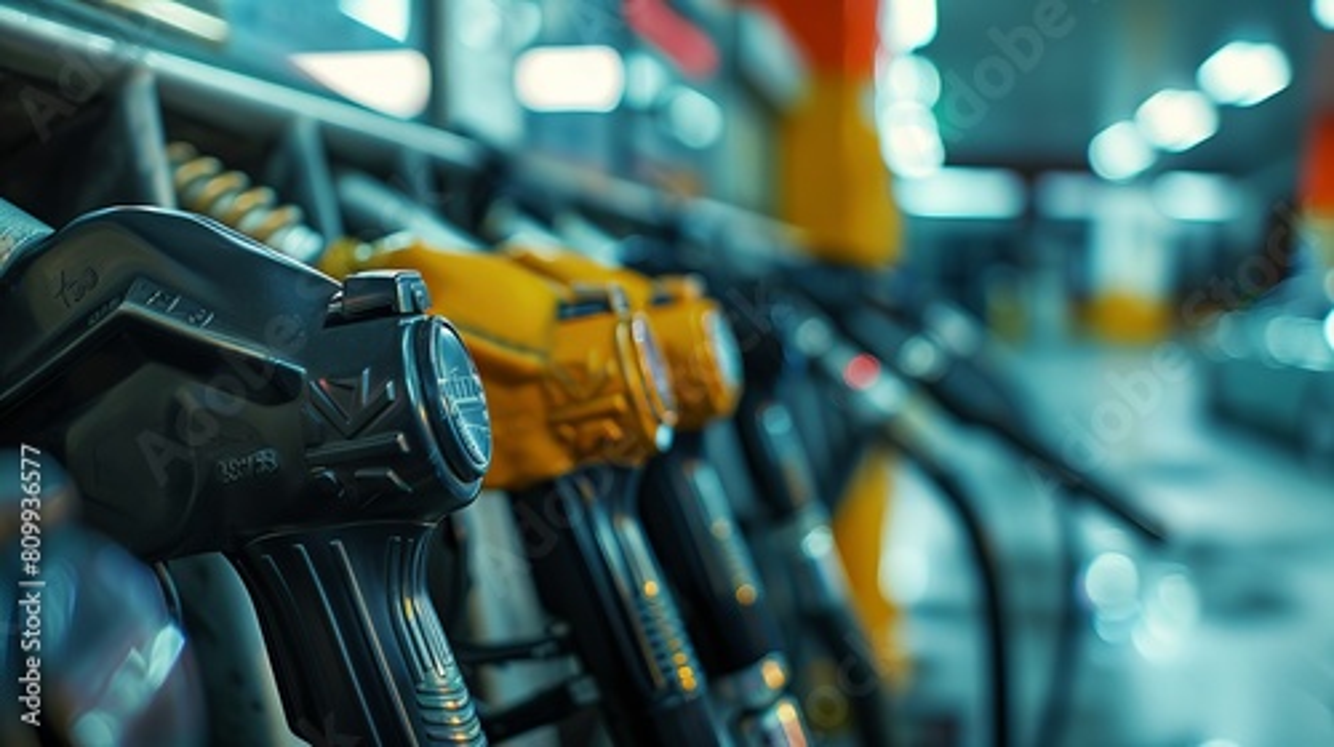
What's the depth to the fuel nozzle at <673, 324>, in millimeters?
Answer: It's 864 millimeters away.
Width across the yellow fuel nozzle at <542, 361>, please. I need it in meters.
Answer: About 0.088 meters across.
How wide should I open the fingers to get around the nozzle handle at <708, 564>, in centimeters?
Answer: 3.7 centimeters
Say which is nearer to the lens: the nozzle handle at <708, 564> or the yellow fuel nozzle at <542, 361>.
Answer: The yellow fuel nozzle sits closer.
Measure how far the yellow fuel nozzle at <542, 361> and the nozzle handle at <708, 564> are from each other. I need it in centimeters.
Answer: About 18.5 centimeters apart.
